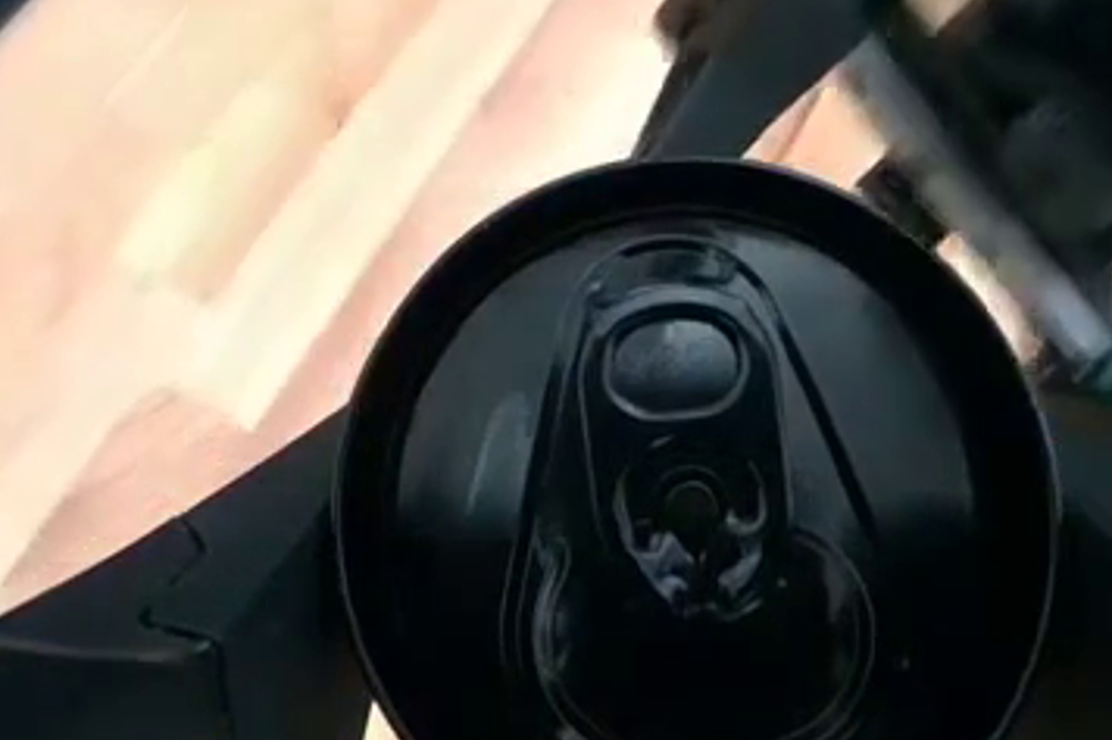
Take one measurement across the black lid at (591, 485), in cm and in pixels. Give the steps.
Real size ~ 5.7 cm
Edge pixels: (338, 485), (1051, 485)
Size in pixels = 1051 - 338 = 713 px
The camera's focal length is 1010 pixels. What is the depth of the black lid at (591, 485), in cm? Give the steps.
Depth = focal length * real size / size in pixels = 1010 * 5.7 / 713 = 8.1 cm
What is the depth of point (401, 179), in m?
0.46
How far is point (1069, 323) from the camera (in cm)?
18.5
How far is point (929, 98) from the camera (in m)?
0.19
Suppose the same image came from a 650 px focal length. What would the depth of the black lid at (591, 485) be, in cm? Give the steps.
Depth = focal length * real size / size in pixels = 650 * 5.7 / 713 = 5.2 cm
